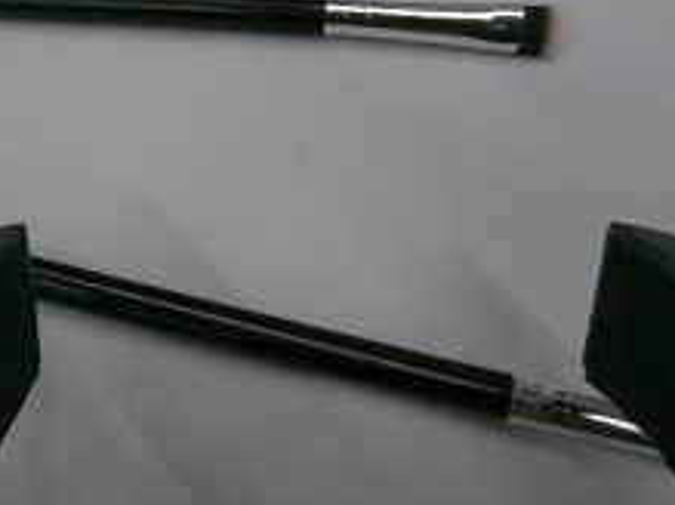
point-to-point distance the point at (x=343, y=121)–the point at (x=673, y=349) (meters):
0.07
est. distance the point at (x=408, y=426) to the point at (x=155, y=47) (meters):
0.09
the point at (x=343, y=121) camera range (meters):
0.13
camera range to the point at (x=571, y=96) (meters):
0.14
